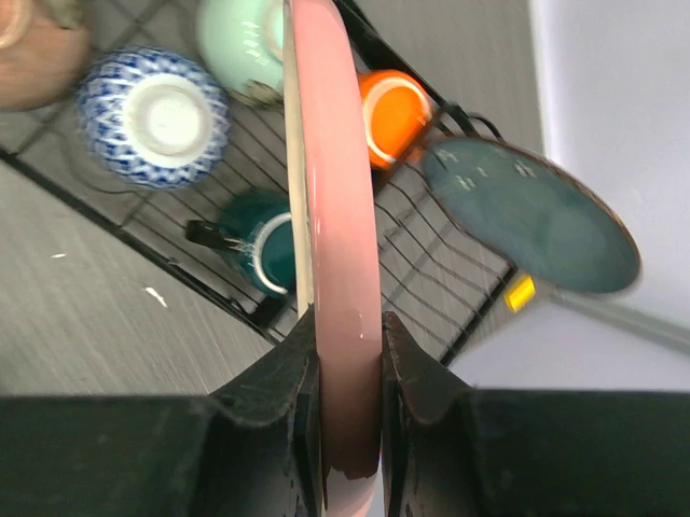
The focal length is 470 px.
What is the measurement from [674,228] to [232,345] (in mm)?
568

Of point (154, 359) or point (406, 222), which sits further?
point (406, 222)

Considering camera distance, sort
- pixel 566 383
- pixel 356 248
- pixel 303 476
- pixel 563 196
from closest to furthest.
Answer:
pixel 303 476 < pixel 356 248 < pixel 563 196 < pixel 566 383

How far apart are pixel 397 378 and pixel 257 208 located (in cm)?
33.1

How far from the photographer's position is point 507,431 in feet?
0.104

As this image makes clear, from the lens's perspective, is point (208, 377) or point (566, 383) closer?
point (208, 377)

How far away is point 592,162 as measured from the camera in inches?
25.22

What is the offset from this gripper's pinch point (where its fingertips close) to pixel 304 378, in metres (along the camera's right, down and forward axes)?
(-0.010, 0.005, -0.063)

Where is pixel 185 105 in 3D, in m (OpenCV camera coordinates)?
(-0.117, -0.114, 0.349)

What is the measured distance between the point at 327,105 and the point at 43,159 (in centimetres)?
36.3

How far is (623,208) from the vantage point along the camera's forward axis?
2.063ft

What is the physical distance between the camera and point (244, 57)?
14.66 inches

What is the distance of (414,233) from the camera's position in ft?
1.920

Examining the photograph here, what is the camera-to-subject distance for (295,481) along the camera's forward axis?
0.210 ft

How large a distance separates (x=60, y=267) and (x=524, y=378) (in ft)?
1.900

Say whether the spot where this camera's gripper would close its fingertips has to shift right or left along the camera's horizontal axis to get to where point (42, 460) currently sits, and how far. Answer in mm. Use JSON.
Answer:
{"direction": "left", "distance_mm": 23}

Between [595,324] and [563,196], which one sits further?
[595,324]

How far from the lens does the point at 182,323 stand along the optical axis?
477 millimetres

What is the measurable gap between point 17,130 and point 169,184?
0.117 m

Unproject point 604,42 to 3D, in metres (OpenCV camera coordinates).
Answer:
(0.318, -0.265, 0.555)

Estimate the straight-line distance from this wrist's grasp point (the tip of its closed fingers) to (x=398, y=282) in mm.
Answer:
449

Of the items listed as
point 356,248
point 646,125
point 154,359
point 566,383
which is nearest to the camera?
point 356,248

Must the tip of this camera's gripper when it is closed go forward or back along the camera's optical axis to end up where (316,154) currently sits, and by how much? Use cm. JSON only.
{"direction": "back", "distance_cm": 4.7}

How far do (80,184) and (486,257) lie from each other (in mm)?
507

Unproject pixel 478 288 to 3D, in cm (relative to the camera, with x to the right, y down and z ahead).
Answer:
(19.5, 4.3, 67.3)

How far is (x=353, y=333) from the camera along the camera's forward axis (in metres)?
0.101

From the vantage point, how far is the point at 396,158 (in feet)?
1.348
